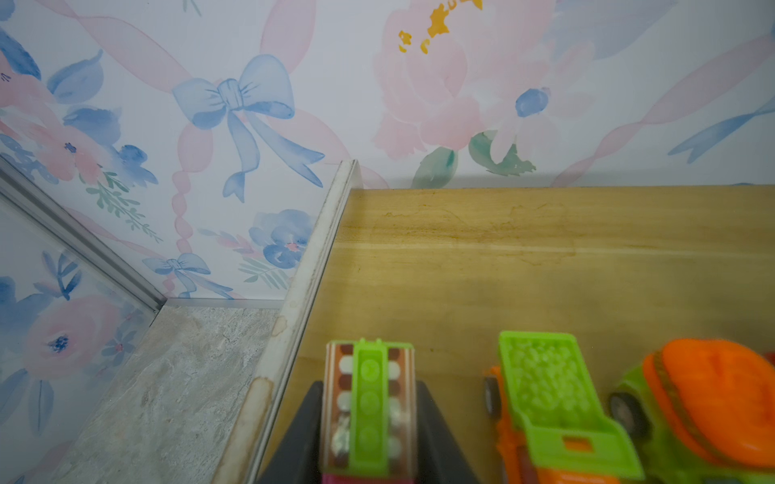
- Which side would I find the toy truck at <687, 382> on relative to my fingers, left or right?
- Easy: right.
